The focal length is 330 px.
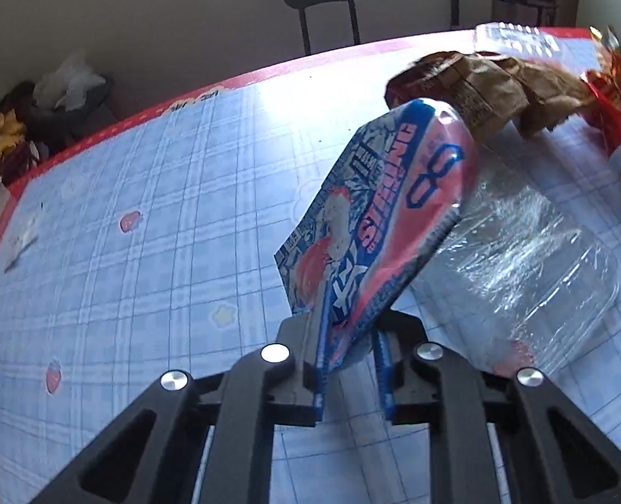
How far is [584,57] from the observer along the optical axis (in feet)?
0.91

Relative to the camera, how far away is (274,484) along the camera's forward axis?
0.439ft

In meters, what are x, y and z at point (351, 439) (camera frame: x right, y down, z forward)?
(0.017, 0.093, 0.141)

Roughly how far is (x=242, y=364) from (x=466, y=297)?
116mm

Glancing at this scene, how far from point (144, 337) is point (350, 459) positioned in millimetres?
149

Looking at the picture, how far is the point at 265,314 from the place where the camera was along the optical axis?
0.621ft

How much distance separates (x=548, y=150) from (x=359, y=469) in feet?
0.87

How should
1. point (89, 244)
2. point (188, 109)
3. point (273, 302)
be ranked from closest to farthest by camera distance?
point (273, 302)
point (89, 244)
point (188, 109)

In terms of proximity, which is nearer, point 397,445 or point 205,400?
point 205,400

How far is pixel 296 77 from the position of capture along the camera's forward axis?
0.35 m

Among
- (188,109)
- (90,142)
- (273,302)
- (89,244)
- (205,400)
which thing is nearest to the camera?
(205,400)

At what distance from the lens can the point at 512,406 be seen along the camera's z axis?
0.198 ft

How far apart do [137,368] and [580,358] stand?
0.27m

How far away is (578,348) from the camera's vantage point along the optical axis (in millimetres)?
129

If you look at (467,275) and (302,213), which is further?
(302,213)

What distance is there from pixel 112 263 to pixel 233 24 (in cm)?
100.3

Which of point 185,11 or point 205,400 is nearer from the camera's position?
point 205,400

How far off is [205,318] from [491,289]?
0.539 feet

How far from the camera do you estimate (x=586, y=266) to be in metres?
0.13

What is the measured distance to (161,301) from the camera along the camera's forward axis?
0.689ft

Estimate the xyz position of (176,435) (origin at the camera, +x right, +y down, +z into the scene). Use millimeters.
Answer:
(-30, 40, 59)

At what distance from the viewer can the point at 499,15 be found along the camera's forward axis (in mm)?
824

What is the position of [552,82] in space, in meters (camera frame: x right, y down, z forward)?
(0.178, -0.122, 0.168)
